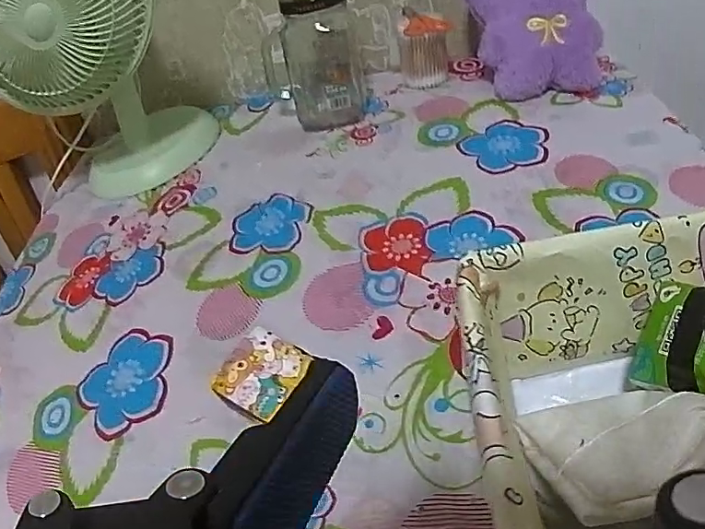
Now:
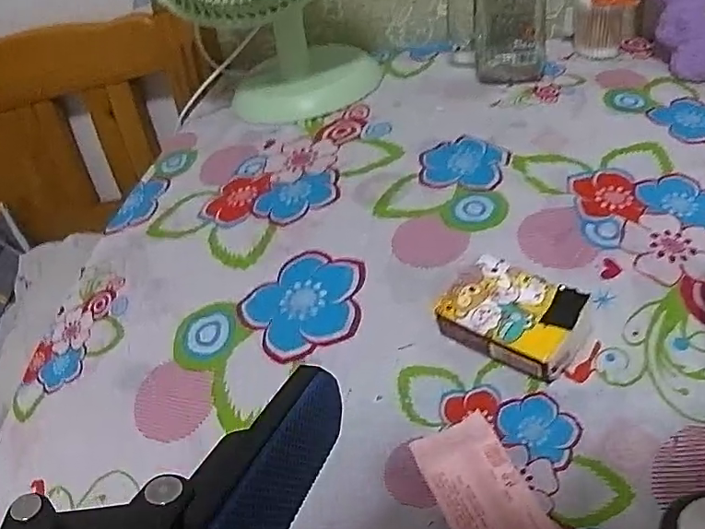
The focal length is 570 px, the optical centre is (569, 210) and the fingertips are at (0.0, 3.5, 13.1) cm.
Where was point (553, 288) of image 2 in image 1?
[307, 358]
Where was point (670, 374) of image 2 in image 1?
[424, 439]
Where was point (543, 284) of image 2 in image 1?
[300, 355]
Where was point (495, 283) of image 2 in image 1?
[262, 356]
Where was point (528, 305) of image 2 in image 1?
[285, 378]
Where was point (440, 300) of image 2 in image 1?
[215, 377]
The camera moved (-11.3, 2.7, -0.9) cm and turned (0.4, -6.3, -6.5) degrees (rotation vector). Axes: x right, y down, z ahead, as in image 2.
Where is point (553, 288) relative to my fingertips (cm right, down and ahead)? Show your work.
In image 1: (307, 358)
Lens distortion: too large to triangulate
Depth by eye ≈ 31.1 cm
Right of the camera = (x - centre x) · depth / focal length = (553 - 569) · 31.1 / 570 = -0.9 cm
Down from the camera = (y - centre y) · depth / focal length = (288 - 210) · 31.1 / 570 = 4.3 cm
From the fingertips = (right, down, depth) - fingertips = (-0.9, 4.3, 31.1) - (0.0, 3.5, 13.1) = (-0.9, 0.8, 18.0) cm
Between the fingers? no
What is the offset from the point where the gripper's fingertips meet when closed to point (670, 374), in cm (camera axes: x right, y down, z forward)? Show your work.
In image 1: (424, 439)
Lens distortion: too large to triangulate
Depth by eye ≈ 29.2 cm
Right of the camera ≈ 5.4 cm
Down from the camera ≈ 8.8 cm
From the fingertips = (right, down, depth) - fingertips = (5.4, 8.8, 29.2) - (0.0, 3.5, 13.1) = (5.4, 5.3, 16.1) cm
Between the fingers? no
